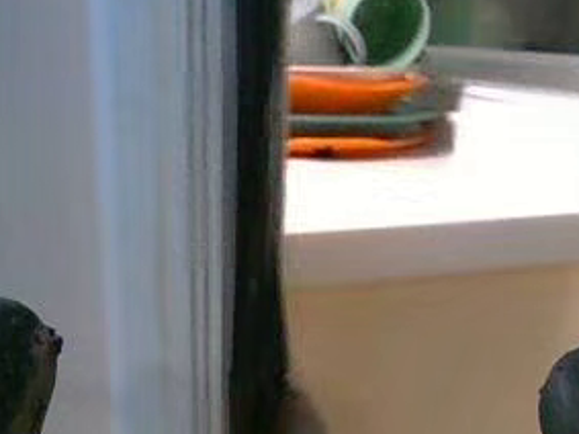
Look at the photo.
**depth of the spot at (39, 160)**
20.6 cm

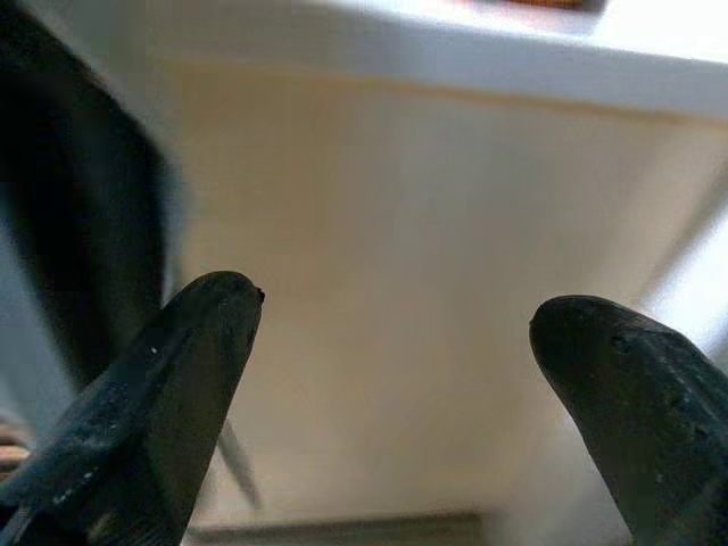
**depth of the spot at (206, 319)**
7.7 cm

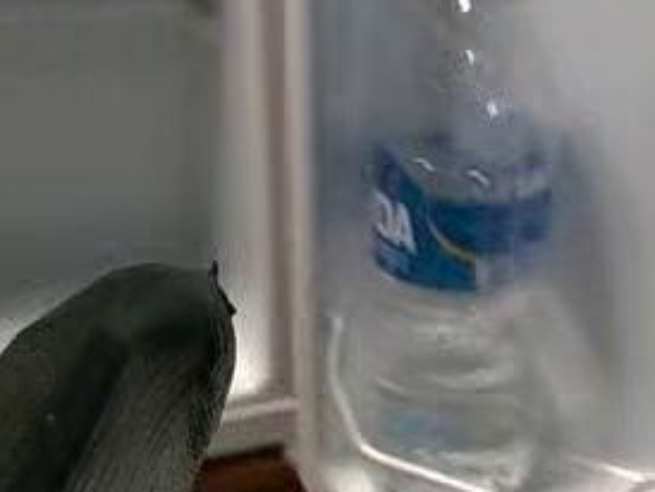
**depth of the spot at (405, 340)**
32.0 cm

